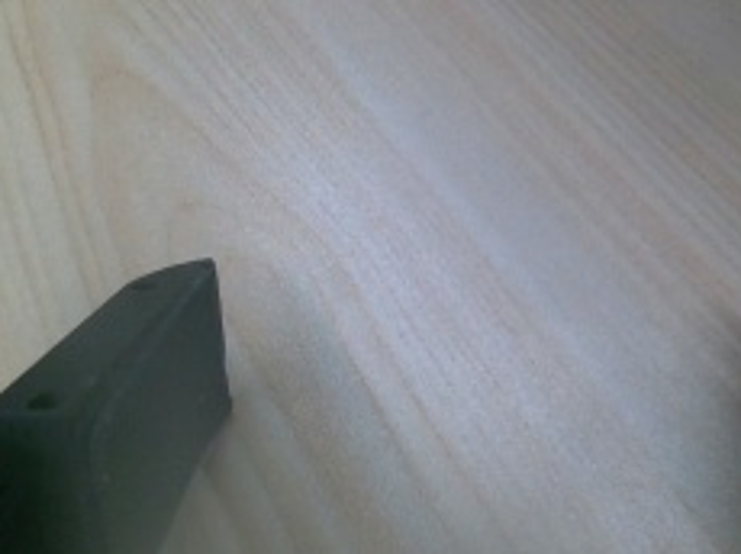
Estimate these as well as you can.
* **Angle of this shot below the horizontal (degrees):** 62
